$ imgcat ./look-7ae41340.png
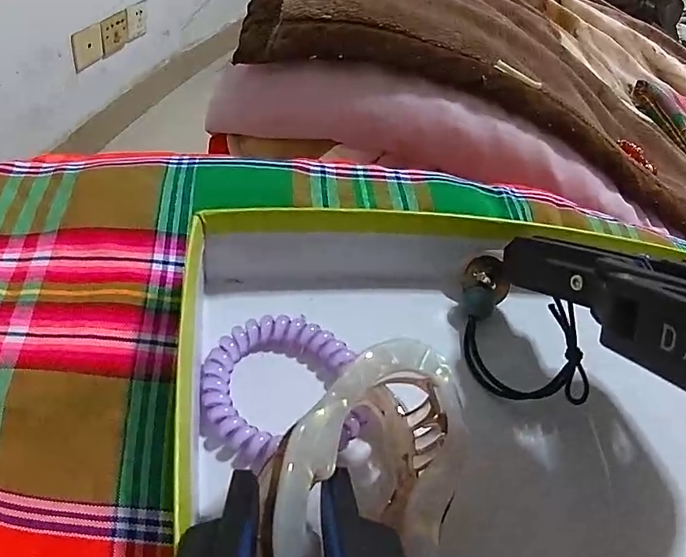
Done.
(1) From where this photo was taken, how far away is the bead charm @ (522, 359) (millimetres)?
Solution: 180mm.
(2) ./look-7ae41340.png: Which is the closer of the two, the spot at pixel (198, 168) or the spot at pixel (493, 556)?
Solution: The spot at pixel (493, 556).
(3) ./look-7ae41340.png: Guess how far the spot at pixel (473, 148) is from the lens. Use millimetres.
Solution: 343mm.
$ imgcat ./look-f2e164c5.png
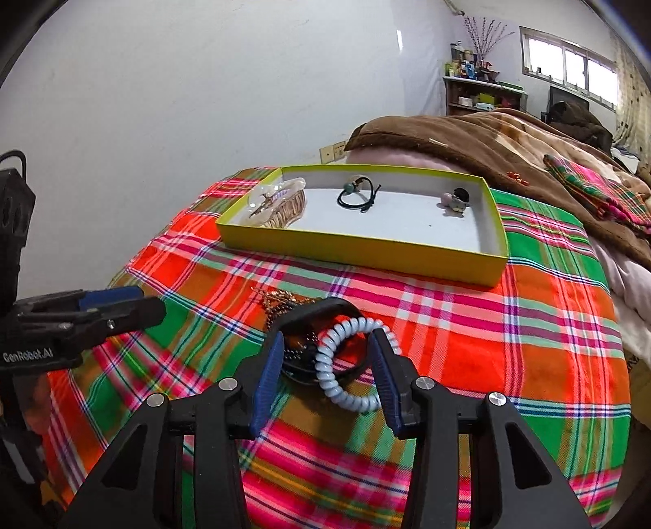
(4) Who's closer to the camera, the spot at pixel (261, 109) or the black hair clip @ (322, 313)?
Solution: The black hair clip @ (322, 313).
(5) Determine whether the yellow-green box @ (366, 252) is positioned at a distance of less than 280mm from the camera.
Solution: Yes.
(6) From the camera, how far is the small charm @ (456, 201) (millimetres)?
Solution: 237mm.
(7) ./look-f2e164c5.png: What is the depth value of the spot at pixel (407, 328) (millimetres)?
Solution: 161mm.
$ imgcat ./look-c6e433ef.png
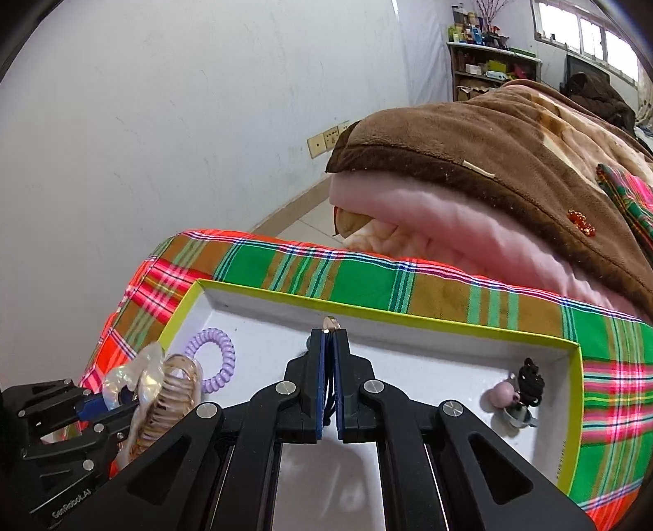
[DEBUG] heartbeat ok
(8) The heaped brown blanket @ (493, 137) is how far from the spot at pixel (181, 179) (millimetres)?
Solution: 831mm.
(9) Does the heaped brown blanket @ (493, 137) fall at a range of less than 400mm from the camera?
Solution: Yes.
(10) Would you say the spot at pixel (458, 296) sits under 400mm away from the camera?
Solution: Yes.
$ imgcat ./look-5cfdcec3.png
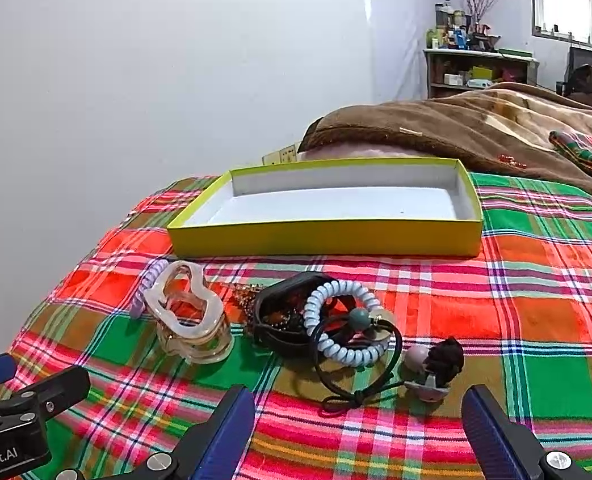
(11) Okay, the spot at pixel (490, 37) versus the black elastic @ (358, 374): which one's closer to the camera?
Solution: The black elastic @ (358, 374).
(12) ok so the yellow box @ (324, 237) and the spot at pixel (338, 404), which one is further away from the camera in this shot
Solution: The yellow box @ (324, 237).
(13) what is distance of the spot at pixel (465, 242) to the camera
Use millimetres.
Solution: 244mm.
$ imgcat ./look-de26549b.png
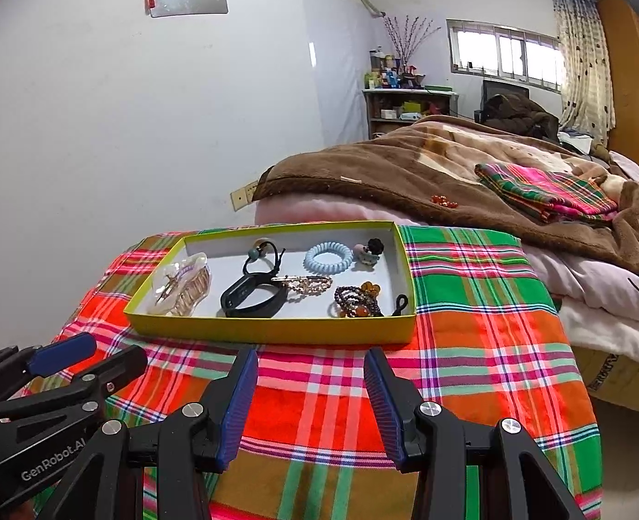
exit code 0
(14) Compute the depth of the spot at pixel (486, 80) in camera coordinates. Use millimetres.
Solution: 1710mm.
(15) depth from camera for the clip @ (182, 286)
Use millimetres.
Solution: 257mm.
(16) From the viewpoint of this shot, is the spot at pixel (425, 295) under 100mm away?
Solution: No.
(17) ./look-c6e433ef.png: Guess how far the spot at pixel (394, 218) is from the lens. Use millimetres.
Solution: 305mm.
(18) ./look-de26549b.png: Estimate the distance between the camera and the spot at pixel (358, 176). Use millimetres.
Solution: 517mm.
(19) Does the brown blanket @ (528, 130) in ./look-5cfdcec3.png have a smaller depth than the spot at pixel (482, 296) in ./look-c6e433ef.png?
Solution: No.
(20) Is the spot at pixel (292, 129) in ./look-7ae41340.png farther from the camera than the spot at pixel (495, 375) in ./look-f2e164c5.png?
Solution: Yes.
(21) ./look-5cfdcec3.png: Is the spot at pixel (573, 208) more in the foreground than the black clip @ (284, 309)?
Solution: No.
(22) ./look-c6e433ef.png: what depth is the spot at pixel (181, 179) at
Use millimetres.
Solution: 697mm.
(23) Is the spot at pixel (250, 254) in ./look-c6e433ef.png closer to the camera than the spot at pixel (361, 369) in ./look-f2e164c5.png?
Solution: No.
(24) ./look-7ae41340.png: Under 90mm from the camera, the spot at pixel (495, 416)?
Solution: No.
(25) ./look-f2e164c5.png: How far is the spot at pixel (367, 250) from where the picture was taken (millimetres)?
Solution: 195mm.
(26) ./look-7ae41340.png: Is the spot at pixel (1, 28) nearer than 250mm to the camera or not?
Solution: No.
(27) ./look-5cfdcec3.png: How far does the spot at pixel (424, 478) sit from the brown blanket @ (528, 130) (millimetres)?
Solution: 836mm.
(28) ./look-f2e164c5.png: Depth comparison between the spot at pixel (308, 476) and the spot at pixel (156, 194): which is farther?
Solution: The spot at pixel (156, 194).
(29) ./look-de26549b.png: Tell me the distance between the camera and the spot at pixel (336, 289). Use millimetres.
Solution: 255mm.
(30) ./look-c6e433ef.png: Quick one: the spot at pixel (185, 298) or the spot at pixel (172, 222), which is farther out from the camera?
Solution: The spot at pixel (172, 222).
